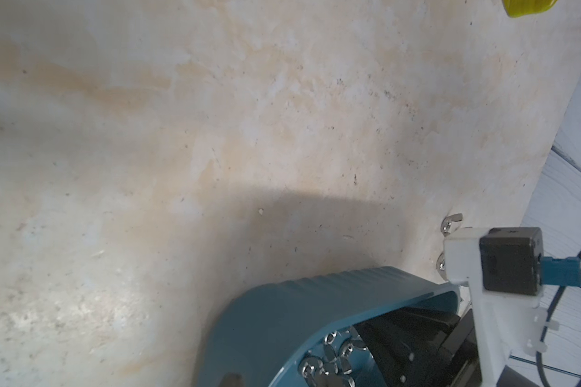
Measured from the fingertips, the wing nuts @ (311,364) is 7.3 in away.
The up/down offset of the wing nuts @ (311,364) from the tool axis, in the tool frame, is 5.6 in down.
